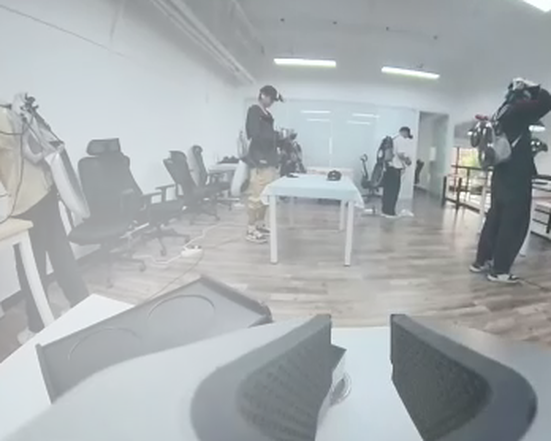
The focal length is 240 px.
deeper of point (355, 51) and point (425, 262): Point (355, 51)
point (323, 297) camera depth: 1.8 meters
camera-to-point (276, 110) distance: 5.3 meters
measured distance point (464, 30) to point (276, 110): 4.3 meters
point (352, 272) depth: 2.1 meters
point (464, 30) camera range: 2.5 meters
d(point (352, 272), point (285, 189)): 1.0 meters
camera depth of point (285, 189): 2.1 meters
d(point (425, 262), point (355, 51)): 4.9 meters
